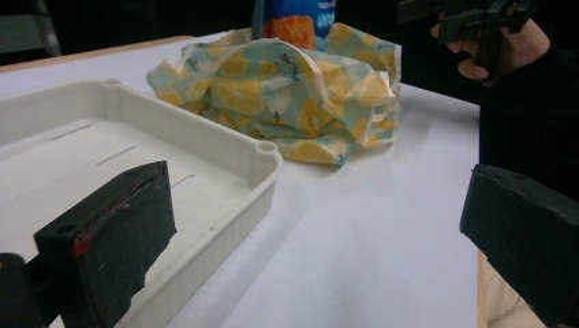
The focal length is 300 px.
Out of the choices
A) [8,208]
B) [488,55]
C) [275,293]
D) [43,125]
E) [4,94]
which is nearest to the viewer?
[275,293]

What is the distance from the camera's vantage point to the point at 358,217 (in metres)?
0.22

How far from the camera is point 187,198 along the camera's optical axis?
0.692 ft

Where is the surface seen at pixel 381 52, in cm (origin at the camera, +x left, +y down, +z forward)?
(-11.8, -14.3, 37.9)

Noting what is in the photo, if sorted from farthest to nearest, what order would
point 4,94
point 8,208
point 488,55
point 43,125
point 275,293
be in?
1. point 488,55
2. point 4,94
3. point 43,125
4. point 8,208
5. point 275,293

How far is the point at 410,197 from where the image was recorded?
249 millimetres

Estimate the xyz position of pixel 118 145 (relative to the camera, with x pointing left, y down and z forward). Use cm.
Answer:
(14.6, -1.6, 25.1)

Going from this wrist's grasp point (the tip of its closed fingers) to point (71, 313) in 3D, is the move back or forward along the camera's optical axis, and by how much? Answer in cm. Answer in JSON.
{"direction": "back", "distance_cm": 5.5}

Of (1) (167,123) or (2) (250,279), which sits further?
(1) (167,123)

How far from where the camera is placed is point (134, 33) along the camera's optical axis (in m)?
2.24

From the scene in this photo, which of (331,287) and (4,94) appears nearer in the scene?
(331,287)

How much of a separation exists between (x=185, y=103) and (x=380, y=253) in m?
0.20

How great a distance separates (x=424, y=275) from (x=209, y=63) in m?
0.24

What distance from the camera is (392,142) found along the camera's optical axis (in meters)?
0.32

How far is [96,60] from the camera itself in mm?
406

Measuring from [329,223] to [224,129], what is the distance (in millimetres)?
103

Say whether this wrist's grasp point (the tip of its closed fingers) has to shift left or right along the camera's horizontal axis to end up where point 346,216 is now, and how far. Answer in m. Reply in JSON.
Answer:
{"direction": "right", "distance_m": 0.032}

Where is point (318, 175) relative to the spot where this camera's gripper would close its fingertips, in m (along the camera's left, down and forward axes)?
(-0.015, 0.002, 0.142)

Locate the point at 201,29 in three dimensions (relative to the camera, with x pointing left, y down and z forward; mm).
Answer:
(418, -638, 1396)

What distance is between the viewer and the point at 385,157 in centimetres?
29.5

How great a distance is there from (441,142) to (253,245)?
258mm

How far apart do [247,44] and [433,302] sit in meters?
0.22

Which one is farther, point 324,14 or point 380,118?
point 324,14

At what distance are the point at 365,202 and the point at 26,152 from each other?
26.6 centimetres

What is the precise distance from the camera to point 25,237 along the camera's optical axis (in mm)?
170

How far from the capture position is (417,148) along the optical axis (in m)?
0.32

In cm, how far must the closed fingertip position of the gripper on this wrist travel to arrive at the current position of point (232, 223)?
7.0
